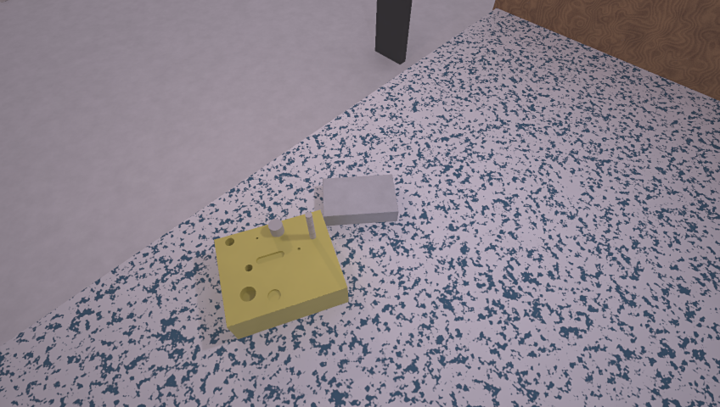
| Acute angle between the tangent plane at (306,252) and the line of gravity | 90 degrees |
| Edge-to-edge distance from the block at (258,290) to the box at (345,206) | 0.5 cm |
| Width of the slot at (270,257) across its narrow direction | 1.3 cm |
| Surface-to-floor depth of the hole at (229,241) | 1.5 cm |
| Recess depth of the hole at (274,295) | 0.5 cm |
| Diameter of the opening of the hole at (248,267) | 1.3 cm |
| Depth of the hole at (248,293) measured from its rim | 1.6 cm |
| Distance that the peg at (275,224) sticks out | 2.2 cm |
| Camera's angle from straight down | 35 degrees |
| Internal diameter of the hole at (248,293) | 2.5 cm |
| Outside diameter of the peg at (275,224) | 2.4 cm |
